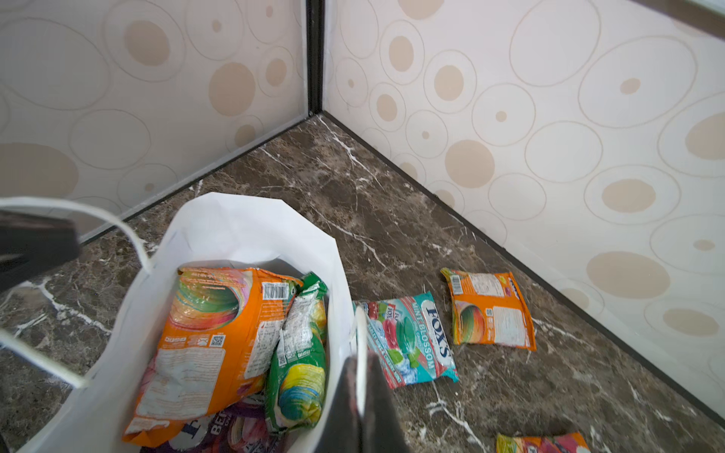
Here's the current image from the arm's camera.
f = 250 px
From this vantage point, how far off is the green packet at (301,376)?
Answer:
From the viewpoint of this photo, the green packet at (301,376) is 22.1 cm away.
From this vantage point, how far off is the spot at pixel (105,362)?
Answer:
From the viewpoint of this photo, the spot at pixel (105,362) is 15.7 cm away.
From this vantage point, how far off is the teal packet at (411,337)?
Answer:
From the viewpoint of this photo, the teal packet at (411,337) is 40.1 cm away.
